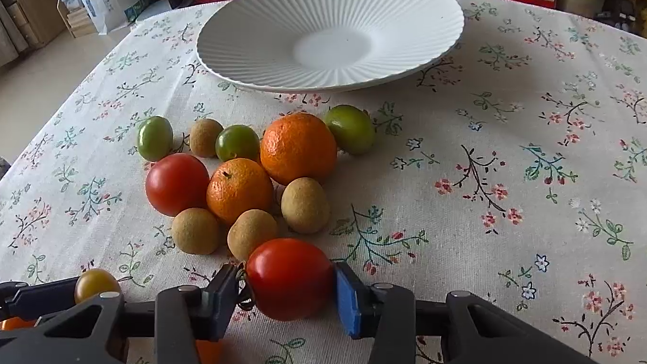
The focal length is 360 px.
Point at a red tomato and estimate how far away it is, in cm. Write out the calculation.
Position in the image: (288, 277)
Opposite edges: (285, 238), (295, 320)
Size in the image = √((295 - 285)² + (320 - 238)²) = 83 px
Physical size ≈ 3.5 cm
Distance = focal length × physical size / size in the image = 360 × 3.5 / 83 = 15.2 cm
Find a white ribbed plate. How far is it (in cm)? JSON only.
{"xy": [406, 8], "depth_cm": 25.9}
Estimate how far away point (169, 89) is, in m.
0.301
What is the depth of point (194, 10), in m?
0.408
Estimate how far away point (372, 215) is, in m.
0.179
